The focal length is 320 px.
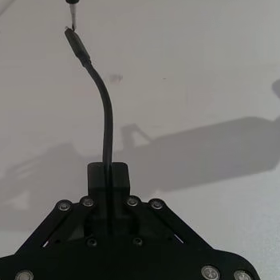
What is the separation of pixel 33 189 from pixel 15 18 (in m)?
0.416

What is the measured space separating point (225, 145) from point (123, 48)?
0.728 ft

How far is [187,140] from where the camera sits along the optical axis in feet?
1.065

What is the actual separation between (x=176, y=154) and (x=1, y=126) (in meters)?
0.222

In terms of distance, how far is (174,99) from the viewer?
0.367 m

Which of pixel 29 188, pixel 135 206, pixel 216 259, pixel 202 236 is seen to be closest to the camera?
pixel 216 259

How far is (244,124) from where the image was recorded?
327 mm

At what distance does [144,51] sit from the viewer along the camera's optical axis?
0.440 m

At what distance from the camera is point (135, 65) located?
42.3 centimetres

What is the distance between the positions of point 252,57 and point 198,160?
0.167 m

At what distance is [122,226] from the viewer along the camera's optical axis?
140mm

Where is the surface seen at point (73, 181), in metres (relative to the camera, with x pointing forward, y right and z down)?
(0.309, -0.067, 0.042)

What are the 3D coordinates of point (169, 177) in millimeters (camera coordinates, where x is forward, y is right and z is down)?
(297, 26, 35)

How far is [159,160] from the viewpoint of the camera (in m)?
0.312

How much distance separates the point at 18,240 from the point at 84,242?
0.636 ft

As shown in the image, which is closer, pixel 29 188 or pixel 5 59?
pixel 29 188

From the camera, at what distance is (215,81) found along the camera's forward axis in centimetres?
37.6

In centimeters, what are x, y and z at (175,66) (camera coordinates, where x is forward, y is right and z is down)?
(40.6, 4.3, -9.1)

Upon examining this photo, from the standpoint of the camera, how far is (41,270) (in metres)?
0.097

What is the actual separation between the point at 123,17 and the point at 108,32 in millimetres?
44

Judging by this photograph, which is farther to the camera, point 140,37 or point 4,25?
point 4,25

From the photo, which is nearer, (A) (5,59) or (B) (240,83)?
(B) (240,83)

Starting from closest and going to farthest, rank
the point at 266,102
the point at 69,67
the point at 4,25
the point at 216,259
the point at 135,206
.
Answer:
the point at 216,259, the point at 135,206, the point at 266,102, the point at 69,67, the point at 4,25
